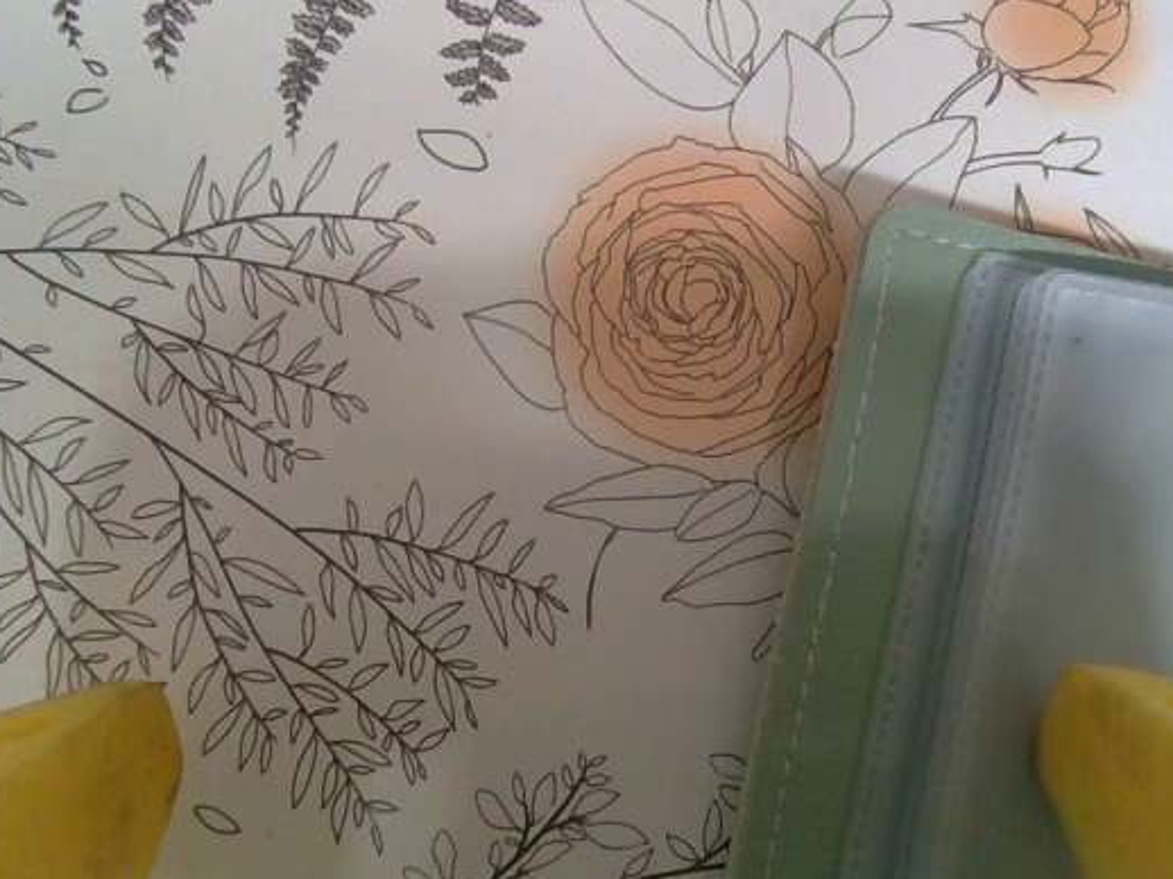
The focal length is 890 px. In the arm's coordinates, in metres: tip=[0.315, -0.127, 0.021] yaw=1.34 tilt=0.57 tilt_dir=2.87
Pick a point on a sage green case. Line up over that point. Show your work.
Sage green case: pixel (795, 857)
Spot straight below the gripper: (608, 695)
Gap right in the image ≈ 0.020 m
Gap up in the image ≈ -0.017 m
Image right, in the arm's axes = (cos(yaw), sin(yaw)) = (cos(1.34), sin(1.34)) = (0.229, 0.973)
Image up, in the arm's axes = (-sin(yaw), cos(yaw)) = (-0.973, 0.229)
Move = gap right * image right + gap up * image up = 0.020 * (0.229, 0.973) + (-0.017) * (-0.973, 0.229) = (0.021, 0.016) m
Target = tip + move = (0.315, -0.127) + (0.021, 0.016) = (0.336, -0.111) m
Length of the move = sqrt(0.021^2 + 0.016^2) = 0.026 m
Already lined up (within 0.02 m)? 0.026 >= 0.02, so no
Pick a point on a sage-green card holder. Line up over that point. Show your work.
Sage-green card holder: pixel (875, 832)
Spot straight below the gripper: (608, 695)
Gap right in the image ≈ 0.029 m
Gap up in the image ≈ -0.014 m
Image right, in the arm's axes = (cos(yaw), sin(yaw)) = (cos(1.34), sin(1.34)) = (0.229, 0.973)
Image up, in the arm's axes = (-sin(yaw), cos(yaw)) = (-0.973, 0.229)
Move = gap right * image right + gap up * image up = 0.029 * (0.229, 0.973) + (-0.014) * (-0.973, 0.229) = (0.020, 0.025) m
Target = tip + move = (0.315, -0.127) + (0.020, 0.025) = (0.335, -0.102) m
Length of the move = sqrt(0.020^2 + 0.025^2) = 0.032 m
Already lined up (within 0.02 m)? 0.032 >= 0.02, so no
